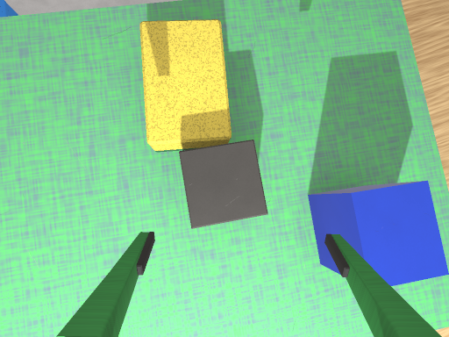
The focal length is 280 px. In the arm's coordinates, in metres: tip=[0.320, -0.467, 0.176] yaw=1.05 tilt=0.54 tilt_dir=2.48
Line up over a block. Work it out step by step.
Block: pixel (223, 183)
Going straight down, the gripper lands at: (222, 221)
Error right in the picture ≈ -0.005 m
Error up in the picture ≈ 0.029 m
Picture right, in the arm's axes = (cos(yaw), sin(yaw)) = (cos(1.05), sin(1.05)) = (0.498, 0.867)
Picture up, in the arm's axes = (-sin(yaw), cos(yaw)) = (-0.867, 0.498)
Move = error right · picture right + error up · picture up = -0.005 · (0.498, 0.867) + 0.029 · (-0.867, 0.498) = (-0.028, 0.010) m
New position = tip + move = (0.320, -0.467) + (-0.028, 0.010) = (0.292, -0.457) m
Distance to move = √((-0.028)² + 0.010²) = 0.030 m
Lined up to begin with (within 0.02 m)? 0.030 ≥ 0.02, so no
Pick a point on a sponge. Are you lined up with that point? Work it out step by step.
Sponge: pixel (184, 84)
Going straight down, the gripper lands at: (222, 221)
Error right in the picture ≈ -0.034 m
Error up in the picture ≈ 0.106 m
Picture right, in the arm's axes = (cos(yaw), sin(yaw)) = (cos(1.05), sin(1.05)) = (0.498, 0.867)
Picture up, in the arm's axes = (-sin(yaw), cos(yaw)) = (-0.867, 0.498)
Move = error right · picture right + error up · picture up = -0.034 · (0.498, 0.867) + 0.106 · (-0.867, 0.498) = (-0.109, 0.023) m
New position = tip + move = (0.320, -0.467) + (-0.109, 0.023) = (0.211, -0.444) m
Distance to move = √((-0.109)² + 0.023²) = 0.111 m
Lined up (within 0.02 m)? 0.111 ≥ 0.02, so no
